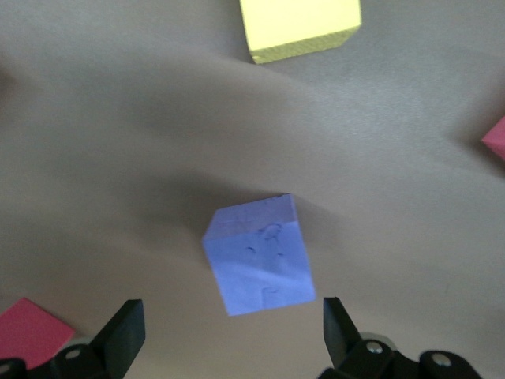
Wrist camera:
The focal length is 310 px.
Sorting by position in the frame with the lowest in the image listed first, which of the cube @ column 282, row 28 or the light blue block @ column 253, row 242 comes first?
The light blue block.
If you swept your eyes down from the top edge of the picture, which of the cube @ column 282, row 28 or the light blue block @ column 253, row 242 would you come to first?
The cube.
